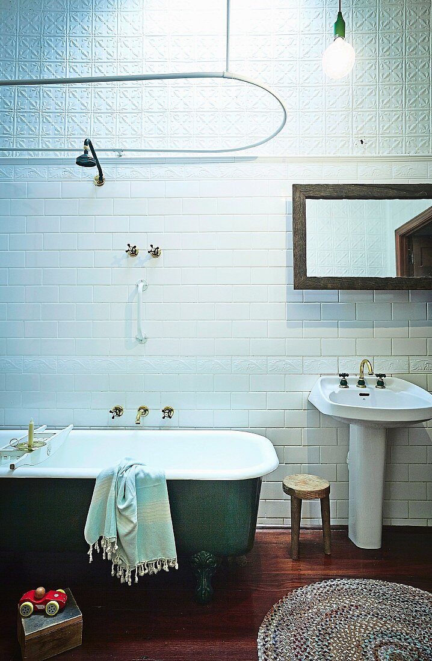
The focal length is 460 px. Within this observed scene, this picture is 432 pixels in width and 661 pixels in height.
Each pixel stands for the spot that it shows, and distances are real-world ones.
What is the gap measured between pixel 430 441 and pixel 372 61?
2.54m

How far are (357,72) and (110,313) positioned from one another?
2294mm

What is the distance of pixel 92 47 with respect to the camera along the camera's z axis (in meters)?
3.07

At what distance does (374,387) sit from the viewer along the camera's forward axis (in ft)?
9.52

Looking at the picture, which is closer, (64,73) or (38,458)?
(38,458)

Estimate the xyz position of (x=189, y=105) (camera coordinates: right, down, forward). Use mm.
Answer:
(-178, -1500, 3045)

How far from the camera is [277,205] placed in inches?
119

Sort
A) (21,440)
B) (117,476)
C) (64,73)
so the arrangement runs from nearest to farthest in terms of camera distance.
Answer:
(117,476)
(21,440)
(64,73)

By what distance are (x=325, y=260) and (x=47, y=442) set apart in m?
1.96

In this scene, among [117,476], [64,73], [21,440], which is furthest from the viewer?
[64,73]

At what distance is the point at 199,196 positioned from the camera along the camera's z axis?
303cm

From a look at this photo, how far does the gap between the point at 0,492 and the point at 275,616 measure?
4.59 ft

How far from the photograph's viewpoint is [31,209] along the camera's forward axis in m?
3.05

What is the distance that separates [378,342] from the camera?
2.99 metres

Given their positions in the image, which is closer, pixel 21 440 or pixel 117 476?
pixel 117 476

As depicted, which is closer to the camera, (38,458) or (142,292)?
(38,458)

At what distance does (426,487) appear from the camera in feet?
9.66

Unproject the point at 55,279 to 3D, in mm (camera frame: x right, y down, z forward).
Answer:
(-1064, -337, 3035)

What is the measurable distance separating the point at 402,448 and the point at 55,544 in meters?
2.13

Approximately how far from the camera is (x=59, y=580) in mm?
2324

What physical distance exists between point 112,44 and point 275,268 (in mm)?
1857

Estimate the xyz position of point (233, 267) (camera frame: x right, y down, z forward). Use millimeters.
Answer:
(117, -414, 3012)

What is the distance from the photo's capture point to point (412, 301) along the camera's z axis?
9.81 ft
